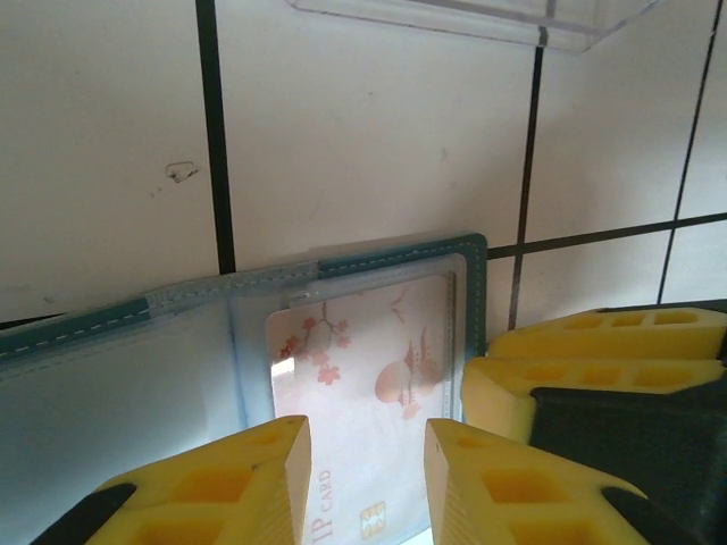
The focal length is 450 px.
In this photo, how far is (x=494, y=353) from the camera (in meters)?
0.151

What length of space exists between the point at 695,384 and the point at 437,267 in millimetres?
67

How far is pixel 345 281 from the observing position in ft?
0.397

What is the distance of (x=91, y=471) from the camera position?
3.99 inches

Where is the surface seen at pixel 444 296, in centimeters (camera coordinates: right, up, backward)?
(2.5, -0.7, -13.8)

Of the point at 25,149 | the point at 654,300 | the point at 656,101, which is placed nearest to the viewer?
the point at 25,149

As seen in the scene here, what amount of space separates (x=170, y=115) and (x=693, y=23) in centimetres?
19.6

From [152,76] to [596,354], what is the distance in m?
0.131

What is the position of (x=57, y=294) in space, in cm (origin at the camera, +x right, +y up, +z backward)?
(-6.3, -0.4, -9.2)

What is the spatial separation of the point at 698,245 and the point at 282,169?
0.215m

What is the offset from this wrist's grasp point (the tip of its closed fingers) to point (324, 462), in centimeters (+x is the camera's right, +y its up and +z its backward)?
(-1.2, -2.0, -3.5)

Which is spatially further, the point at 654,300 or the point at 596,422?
the point at 654,300

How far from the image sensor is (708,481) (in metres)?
0.078

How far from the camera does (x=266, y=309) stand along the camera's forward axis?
0.112 metres

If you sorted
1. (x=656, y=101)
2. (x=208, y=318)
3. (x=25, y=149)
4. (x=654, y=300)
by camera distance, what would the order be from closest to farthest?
(x=25, y=149), (x=208, y=318), (x=656, y=101), (x=654, y=300)

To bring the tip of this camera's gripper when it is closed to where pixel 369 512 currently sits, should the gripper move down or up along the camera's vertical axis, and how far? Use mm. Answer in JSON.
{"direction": "down", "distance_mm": 43}

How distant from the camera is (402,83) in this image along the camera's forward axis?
0.118 metres

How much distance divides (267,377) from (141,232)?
46 mm

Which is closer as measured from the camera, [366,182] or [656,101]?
[366,182]

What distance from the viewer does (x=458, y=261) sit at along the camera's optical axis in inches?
5.45

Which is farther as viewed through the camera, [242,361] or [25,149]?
[242,361]

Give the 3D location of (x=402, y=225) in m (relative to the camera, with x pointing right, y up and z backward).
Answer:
(0.012, 0.014, -0.130)

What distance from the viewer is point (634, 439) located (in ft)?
0.278

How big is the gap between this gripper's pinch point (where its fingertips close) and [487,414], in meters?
0.040

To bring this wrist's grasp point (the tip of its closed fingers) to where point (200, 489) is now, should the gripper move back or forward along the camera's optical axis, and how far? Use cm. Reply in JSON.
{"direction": "back", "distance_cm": 2.3}

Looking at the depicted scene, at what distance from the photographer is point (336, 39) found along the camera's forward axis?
0.107 metres

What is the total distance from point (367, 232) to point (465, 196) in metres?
0.035
